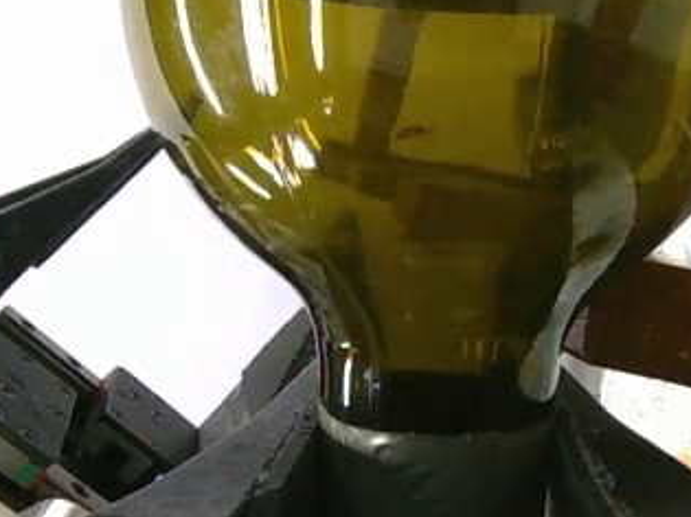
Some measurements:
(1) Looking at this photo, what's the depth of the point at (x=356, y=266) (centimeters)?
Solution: 9
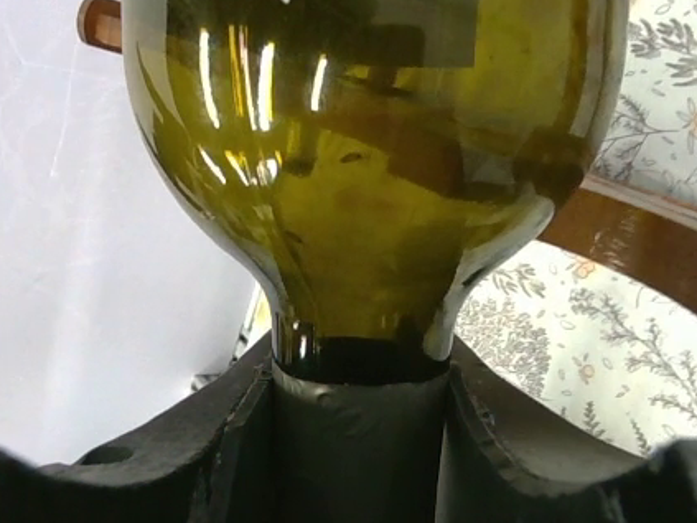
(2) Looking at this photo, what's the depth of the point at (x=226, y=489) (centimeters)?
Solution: 8
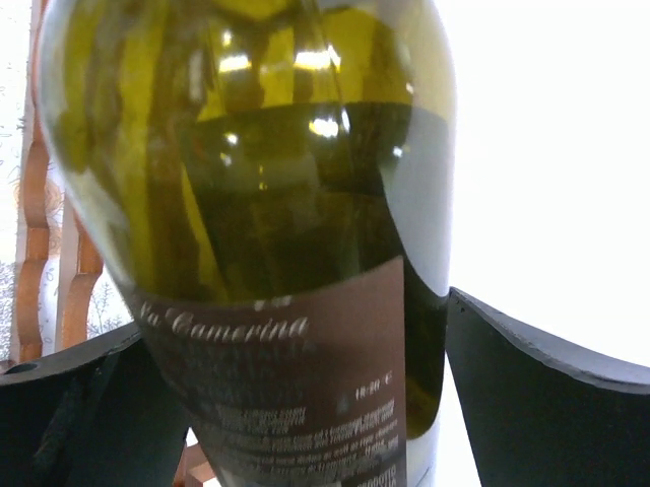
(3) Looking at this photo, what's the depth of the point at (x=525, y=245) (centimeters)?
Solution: 43
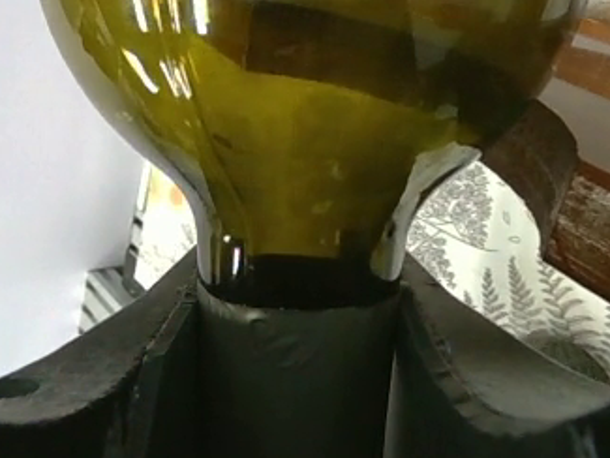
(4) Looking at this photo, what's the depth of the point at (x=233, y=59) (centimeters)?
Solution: 9
